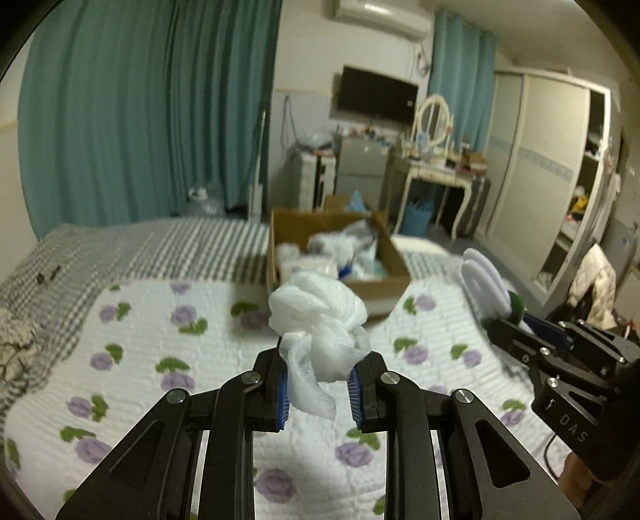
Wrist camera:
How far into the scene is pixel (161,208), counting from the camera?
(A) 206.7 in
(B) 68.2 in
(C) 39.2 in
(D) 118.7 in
B
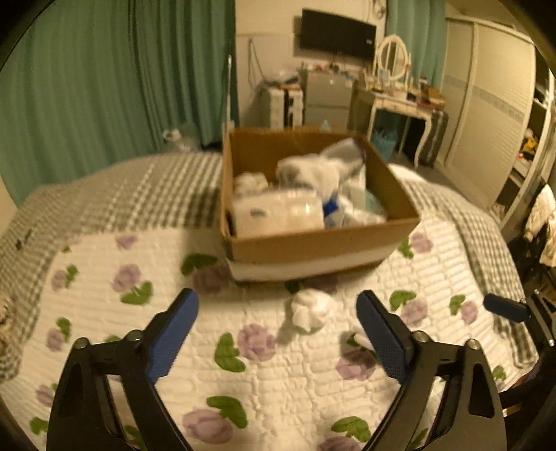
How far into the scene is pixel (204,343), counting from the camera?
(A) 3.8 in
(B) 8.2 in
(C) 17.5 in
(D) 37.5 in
B
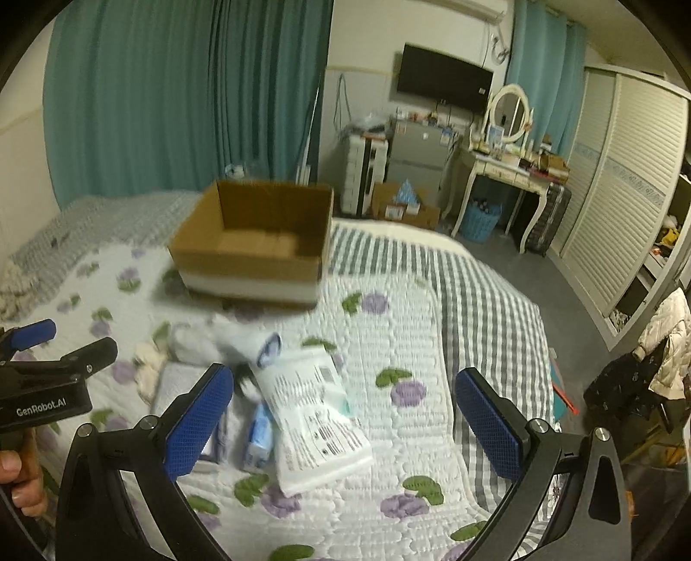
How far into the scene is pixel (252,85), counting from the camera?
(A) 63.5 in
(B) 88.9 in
A
